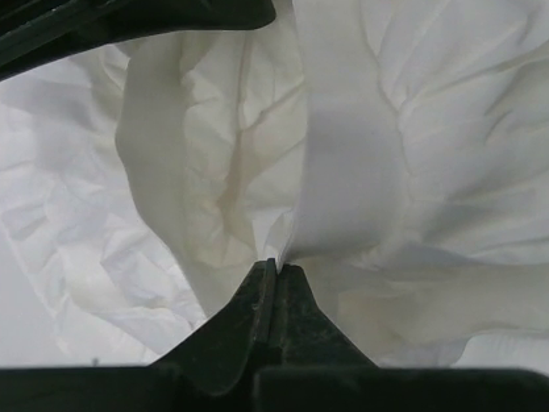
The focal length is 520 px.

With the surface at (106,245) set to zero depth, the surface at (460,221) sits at -136mm.
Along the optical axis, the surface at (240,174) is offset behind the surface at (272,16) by 38mm.
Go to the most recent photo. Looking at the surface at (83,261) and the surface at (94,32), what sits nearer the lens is the surface at (94,32).
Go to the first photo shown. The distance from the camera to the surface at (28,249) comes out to 373mm.
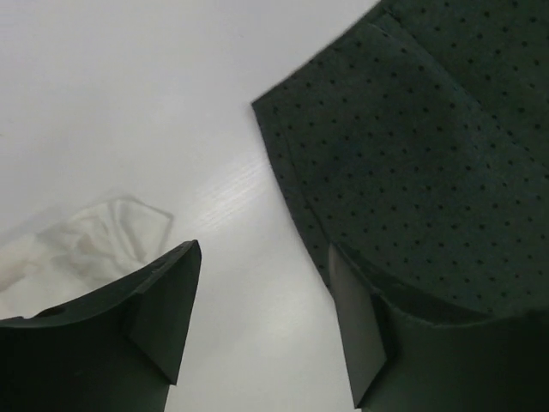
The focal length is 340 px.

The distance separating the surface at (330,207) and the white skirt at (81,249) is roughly 246mm.
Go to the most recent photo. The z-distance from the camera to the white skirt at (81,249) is 322mm.
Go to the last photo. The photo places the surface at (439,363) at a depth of 53mm.
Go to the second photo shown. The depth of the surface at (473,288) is 330mm.
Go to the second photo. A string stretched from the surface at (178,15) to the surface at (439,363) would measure 366mm.
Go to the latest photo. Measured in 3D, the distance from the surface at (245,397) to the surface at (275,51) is 372mm.
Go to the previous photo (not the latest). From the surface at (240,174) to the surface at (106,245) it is 114mm.
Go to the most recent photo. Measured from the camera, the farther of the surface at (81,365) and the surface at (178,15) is the surface at (178,15).
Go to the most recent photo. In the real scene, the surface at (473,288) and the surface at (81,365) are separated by 360mm, point to point.
